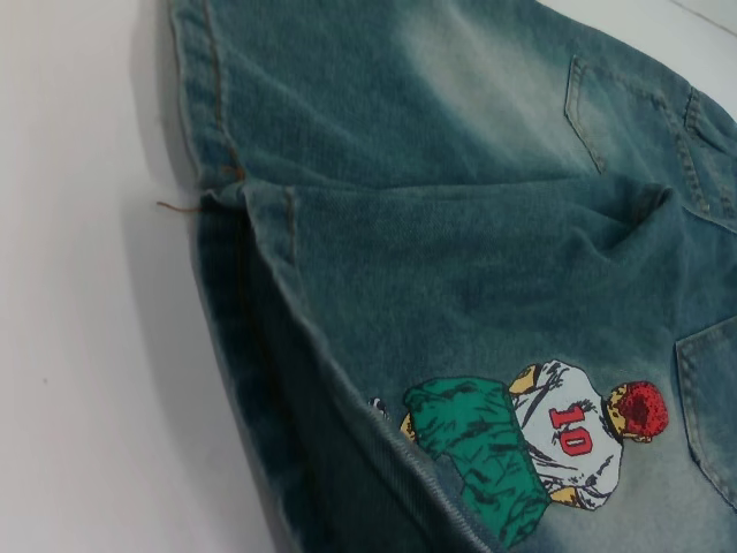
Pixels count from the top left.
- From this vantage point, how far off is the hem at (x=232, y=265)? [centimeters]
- 22.1 centimeters or so.
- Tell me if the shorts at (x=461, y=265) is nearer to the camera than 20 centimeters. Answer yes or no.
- no
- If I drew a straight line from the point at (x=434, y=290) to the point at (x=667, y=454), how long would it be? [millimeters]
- I get 144 millimeters.
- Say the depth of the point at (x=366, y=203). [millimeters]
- Estimated at 244 millimeters.
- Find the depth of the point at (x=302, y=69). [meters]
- I'd estimate 0.284 meters.
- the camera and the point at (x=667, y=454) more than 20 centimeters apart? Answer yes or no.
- yes
